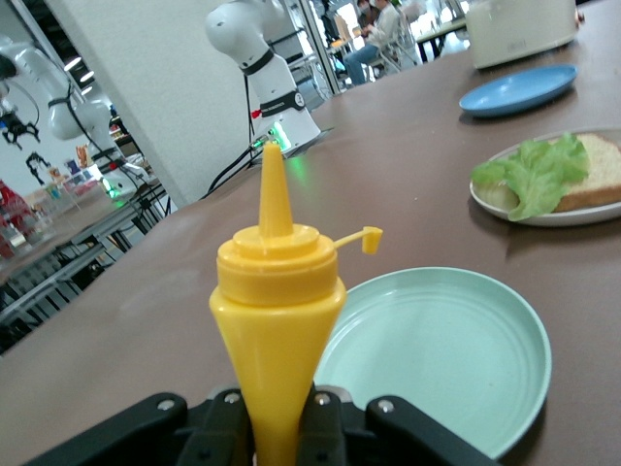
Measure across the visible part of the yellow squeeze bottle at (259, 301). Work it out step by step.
Real size ≈ 3.6 cm
Endpoints: (217, 285), (330, 328)
Size in pixels = √((330 − 217)² + (328 − 285)²) = 121 px
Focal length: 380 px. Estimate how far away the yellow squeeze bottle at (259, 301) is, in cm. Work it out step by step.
Distance from the camera = focal length × real size / size in pixels = 380 × 3.6 / 121 = 11.3 cm
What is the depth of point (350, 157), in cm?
81.8
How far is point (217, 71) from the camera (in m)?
1.303
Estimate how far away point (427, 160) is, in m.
0.641
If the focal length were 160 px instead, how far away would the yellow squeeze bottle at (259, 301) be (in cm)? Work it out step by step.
Distance from the camera = focal length × real size / size in pixels = 160 × 3.6 / 121 = 4.8 cm
